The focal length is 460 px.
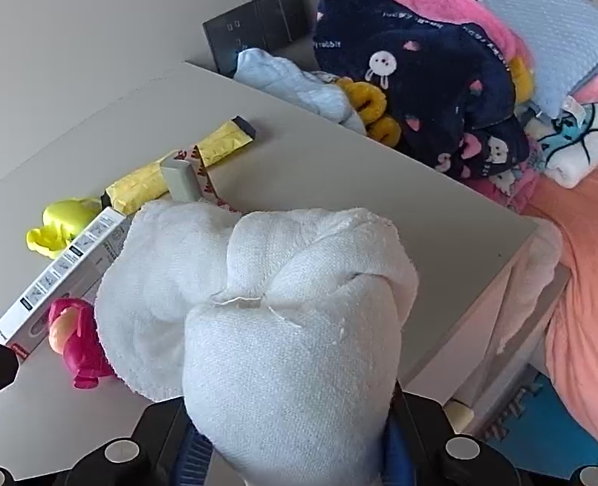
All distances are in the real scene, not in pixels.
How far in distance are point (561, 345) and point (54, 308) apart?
0.751 m

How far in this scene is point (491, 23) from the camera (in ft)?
1.760

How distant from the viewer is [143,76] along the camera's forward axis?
1.805 feet

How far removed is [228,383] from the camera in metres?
0.089

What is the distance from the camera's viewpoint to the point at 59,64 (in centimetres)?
46.7

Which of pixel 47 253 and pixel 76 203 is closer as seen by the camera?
pixel 47 253

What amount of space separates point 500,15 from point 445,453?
87.1 centimetres

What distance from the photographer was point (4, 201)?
44.5cm

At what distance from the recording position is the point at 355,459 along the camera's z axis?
87 mm

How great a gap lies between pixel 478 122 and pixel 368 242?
46.7cm

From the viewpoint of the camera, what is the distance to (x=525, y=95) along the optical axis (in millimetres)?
571

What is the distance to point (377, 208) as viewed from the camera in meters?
0.323

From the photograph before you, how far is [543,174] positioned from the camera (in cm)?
66.8

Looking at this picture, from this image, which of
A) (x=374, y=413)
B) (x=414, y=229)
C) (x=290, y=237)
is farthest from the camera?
(x=414, y=229)

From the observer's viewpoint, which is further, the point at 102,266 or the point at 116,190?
the point at 116,190

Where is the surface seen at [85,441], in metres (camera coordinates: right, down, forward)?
(-0.132, 0.123, 0.242)

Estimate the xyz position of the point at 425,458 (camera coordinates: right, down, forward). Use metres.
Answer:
(0.024, 0.041, 0.077)

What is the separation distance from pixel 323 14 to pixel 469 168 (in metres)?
0.301

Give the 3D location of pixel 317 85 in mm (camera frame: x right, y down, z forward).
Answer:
(23, -191, 531)

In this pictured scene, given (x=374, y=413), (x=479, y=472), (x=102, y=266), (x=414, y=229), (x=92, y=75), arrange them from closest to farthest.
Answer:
1. (x=479, y=472)
2. (x=374, y=413)
3. (x=414, y=229)
4. (x=102, y=266)
5. (x=92, y=75)

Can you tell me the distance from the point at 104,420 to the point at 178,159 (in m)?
0.186

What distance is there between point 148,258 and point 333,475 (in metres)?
0.078
